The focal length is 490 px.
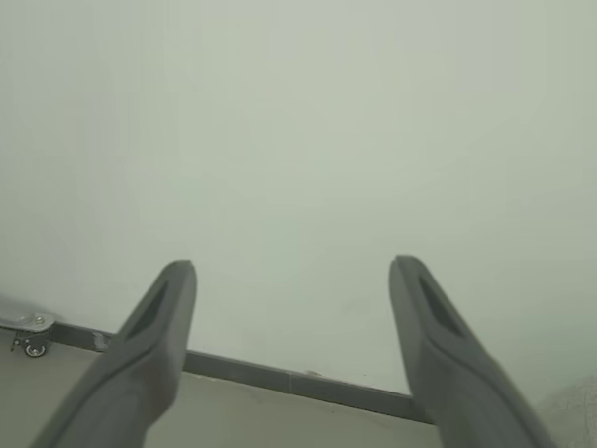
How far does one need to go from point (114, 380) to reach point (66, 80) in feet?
2.375

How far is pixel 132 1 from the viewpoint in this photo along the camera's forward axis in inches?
24.55

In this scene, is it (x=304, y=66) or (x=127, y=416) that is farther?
(x=304, y=66)

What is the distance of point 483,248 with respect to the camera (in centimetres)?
63.9

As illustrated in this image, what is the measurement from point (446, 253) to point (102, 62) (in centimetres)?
52.8

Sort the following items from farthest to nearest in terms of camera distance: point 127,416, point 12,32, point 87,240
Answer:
point 87,240
point 12,32
point 127,416

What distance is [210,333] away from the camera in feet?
2.700

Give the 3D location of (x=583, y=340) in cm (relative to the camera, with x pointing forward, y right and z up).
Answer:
(65.5, 37.2, -15.3)

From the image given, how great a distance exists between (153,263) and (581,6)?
64.7 cm

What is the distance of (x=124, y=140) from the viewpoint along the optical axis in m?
0.710

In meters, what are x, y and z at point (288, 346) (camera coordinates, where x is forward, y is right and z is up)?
(0.791, -0.016, -0.200)

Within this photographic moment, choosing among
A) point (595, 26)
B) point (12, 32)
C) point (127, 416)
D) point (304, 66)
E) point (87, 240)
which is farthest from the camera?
point (87, 240)

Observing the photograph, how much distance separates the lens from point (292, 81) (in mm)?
613

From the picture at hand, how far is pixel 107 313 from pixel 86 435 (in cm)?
87.4

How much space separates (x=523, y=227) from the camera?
614mm

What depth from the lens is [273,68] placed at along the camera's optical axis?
2.009 feet

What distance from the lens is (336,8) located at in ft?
1.854

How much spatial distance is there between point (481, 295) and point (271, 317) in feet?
1.019

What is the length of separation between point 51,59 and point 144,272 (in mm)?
347

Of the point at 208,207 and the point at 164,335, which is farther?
the point at 208,207

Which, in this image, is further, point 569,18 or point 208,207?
point 208,207

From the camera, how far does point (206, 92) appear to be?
64.7cm

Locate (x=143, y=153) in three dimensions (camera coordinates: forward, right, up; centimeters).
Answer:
(71.1, -22.7, 10.3)
